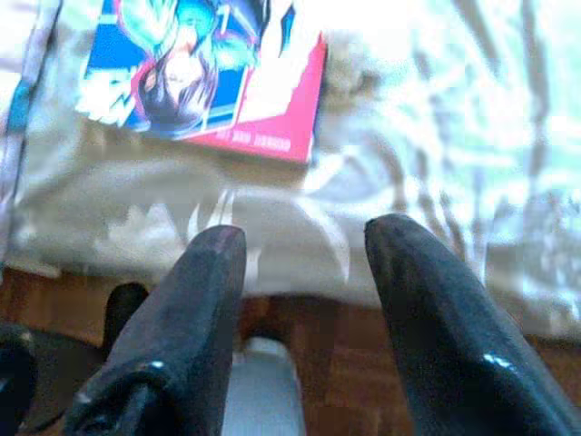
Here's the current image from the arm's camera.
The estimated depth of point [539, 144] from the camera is 26.9 cm.
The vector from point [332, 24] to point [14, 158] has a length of 23.5 cm.
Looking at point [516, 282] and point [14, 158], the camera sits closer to point [14, 158].
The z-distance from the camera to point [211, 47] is 24.6 cm.
